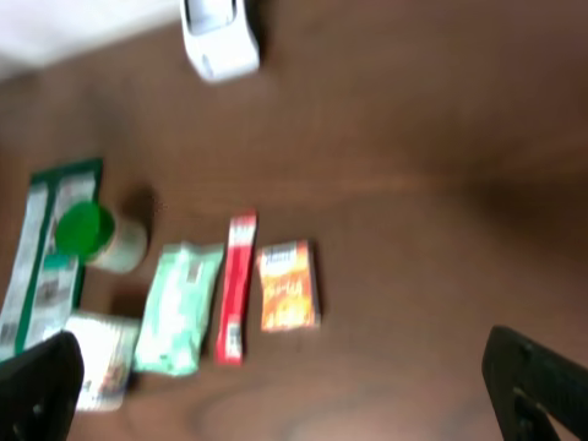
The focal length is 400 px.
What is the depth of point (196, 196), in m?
0.486
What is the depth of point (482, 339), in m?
0.324
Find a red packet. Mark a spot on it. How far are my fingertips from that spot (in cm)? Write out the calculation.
Where the fingertips would meet: at (275, 364), depth ≈ 9.5 cm
Red packet: at (228, 355), depth ≈ 39.4 cm
Forward = object depth - fingertip depth = 39.4 - 9.5 = 29.9 cm
Right of the fingertips ≈ -4.7 cm
Down from the fingertips ≈ 10.1 cm
Total distance = √(forward² + right² + down²) = √(29.9² + (-4.7)² + 10.1²) = 31.9 cm
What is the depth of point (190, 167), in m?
0.505
